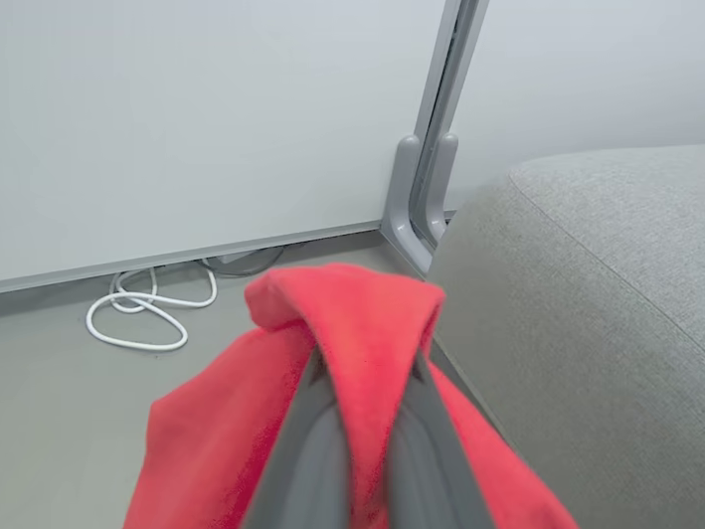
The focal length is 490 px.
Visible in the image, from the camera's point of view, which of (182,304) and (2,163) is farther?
(182,304)

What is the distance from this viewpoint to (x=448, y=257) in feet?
1.874

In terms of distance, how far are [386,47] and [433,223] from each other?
33.0 cm

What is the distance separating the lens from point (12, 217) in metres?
0.605

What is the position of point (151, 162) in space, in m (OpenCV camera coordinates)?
(-0.255, -0.130, 0.635)

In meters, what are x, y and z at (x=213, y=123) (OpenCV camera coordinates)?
(-0.177, -0.181, 0.636)

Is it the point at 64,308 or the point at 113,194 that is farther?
the point at 64,308

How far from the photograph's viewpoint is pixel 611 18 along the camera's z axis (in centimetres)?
77.8

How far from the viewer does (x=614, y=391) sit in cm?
37.5

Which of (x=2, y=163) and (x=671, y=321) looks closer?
(x=671, y=321)

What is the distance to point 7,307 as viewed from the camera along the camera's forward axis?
715 mm

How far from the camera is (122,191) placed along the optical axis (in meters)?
0.643

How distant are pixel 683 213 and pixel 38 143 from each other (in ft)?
2.250

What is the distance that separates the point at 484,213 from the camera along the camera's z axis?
1.713 feet

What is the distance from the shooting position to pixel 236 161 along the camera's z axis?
684 millimetres

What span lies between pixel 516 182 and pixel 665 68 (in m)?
0.665

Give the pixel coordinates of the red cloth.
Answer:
[359, 329]

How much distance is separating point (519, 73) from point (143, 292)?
696mm
